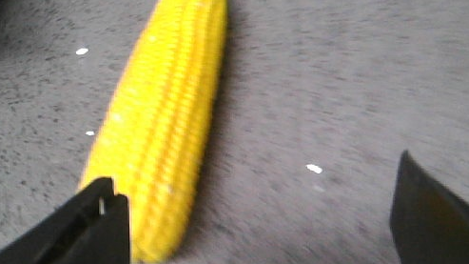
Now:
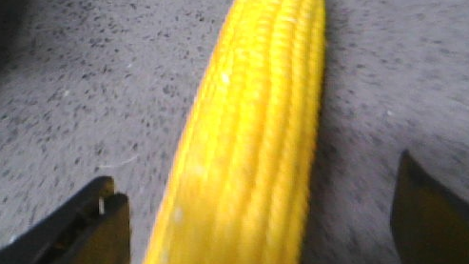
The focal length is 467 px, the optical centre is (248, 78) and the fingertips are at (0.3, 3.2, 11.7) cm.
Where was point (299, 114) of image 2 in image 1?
[199, 69]
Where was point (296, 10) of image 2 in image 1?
out of view
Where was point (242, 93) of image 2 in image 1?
[156, 55]
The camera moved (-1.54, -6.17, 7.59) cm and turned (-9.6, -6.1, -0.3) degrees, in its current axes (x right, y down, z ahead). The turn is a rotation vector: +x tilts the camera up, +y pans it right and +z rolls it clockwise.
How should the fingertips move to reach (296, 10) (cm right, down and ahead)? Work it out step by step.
Match in image 1: out of view, so can't triangulate
Depth by eye ≈ 18.0 cm
Right of the camera = (x − centre x) × depth / focal length = (296 − 248) × 18.0 / 467 = 1.9 cm
Down from the camera = (y − centre y) × depth / focal length = (10 − 78) × 18.0 / 467 = -2.6 cm
Offset = (right, down, depth) − fingertips = (1.9, -2.6, 18.0) − (0.3, 3.2, 11.7) = (1.6, -5.8, 6.3) cm
Between the fingers? no
